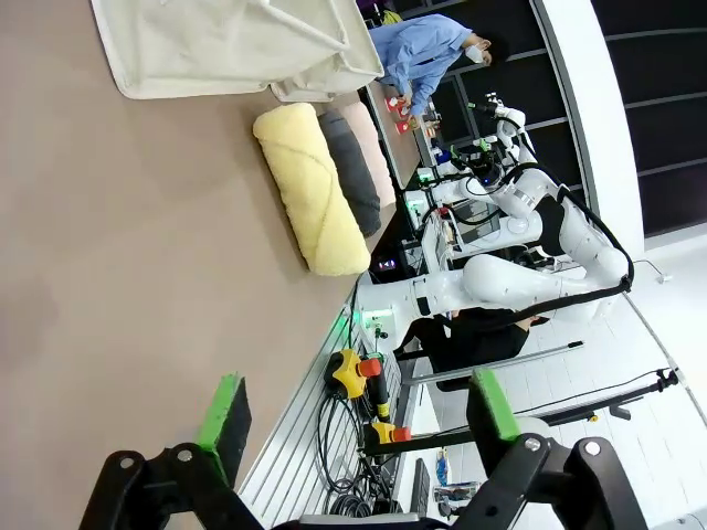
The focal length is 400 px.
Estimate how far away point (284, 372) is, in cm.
40.7
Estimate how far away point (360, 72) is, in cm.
57.7
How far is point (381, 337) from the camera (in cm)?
106.1
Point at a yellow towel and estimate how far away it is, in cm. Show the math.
Location: (312, 186)
Endpoints: (278, 107), (343, 274)
Apparent size = √((343 - 278)² + (274 - 107)²) = 179 px
Actual size ≈ 21.5 cm
Distance = focal length × actual size / apparent size = 400 × 21.5 / 179 = 48.0 cm
